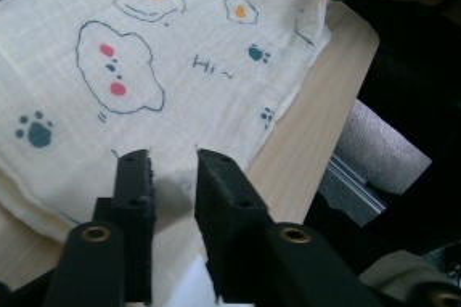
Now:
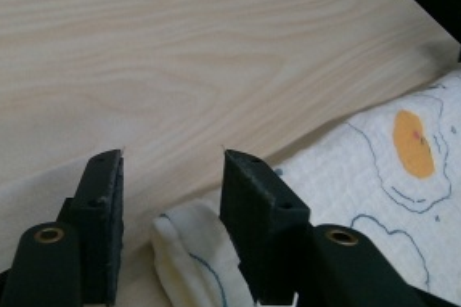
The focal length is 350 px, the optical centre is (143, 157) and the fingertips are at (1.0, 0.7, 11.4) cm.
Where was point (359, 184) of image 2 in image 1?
out of view
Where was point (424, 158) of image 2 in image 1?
out of view
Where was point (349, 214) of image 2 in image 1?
[81, 17]
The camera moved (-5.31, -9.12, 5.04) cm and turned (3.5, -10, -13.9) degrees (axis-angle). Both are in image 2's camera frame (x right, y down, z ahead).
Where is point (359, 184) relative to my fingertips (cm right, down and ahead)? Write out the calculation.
Same point in image 1: out of view, so can't triangulate
Depth by eye ~ 15.3 cm
Right of the camera = (x - centre x) * depth / focal length = (359 - 143) * 15.3 / 350 = 9.4 cm
Down from the camera = (y - centre y) * depth / focal length = (184 - 157) * 15.3 / 350 = 1.2 cm
From the fingertips = (right, down, depth) - fingertips = (9.4, 1.2, 15.3) - (1.0, 0.7, 11.4) = (8.4, 0.5, 3.9) cm
If I closed now, would that point be between the fingertips? no
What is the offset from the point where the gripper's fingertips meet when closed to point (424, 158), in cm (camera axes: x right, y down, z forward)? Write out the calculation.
Same point in image 1: out of view, so can't triangulate
Depth by eye ~ 17.9 cm
Right of the camera ~ 14.6 cm
Down from the camera ~ 0.0 cm
From the fingertips = (right, down, depth) - fingertips = (14.6, 0.0, 17.9) - (1.0, 0.7, 11.4) = (13.6, -0.7, 6.5) cm
If I closed now, would that point be between the fingertips? no
